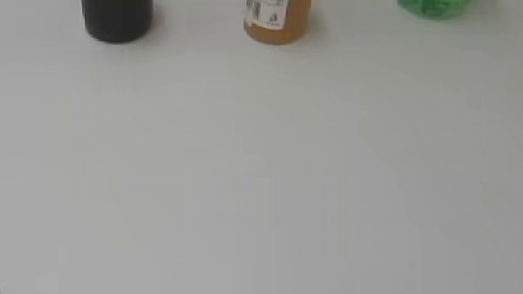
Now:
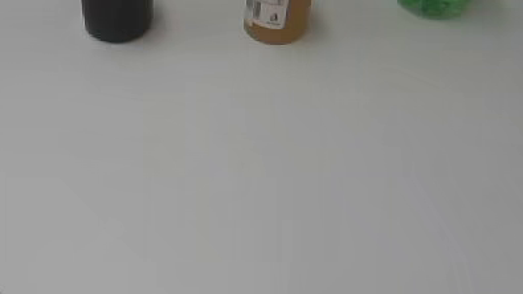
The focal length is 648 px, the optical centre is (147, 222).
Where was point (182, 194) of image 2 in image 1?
[182, 193]
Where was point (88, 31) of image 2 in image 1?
[88, 31]
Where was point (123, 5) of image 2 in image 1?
[124, 6]
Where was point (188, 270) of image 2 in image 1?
[188, 270]
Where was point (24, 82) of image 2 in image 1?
[24, 83]
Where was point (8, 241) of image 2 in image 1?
[9, 241]
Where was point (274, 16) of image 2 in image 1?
[274, 16]
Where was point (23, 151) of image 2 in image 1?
[23, 151]
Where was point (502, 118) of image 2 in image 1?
[501, 118]
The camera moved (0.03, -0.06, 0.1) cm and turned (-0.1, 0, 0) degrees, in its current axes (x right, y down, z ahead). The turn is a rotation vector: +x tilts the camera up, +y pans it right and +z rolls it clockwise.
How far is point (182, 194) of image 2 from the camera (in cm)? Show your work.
Match in image 1: (182, 193)
Lens distortion: small
Corrected for the turn = (182, 193) rotated by (0.1, 0, 0) degrees = (182, 192)
Parallax in y = 192 - 194 = -2 px, too small to triangulate
Depth by eye ≈ 43.9 cm
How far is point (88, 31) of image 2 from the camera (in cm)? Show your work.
Match in image 1: (88, 31)
Lens distortion: small
Corrected for the turn = (88, 31) rotated by (0.1, 0, 0) degrees = (88, 30)
Parallax in y = 30 - 31 = -1 px, too small to triangulate
Depth by eye ≈ 55.4 cm
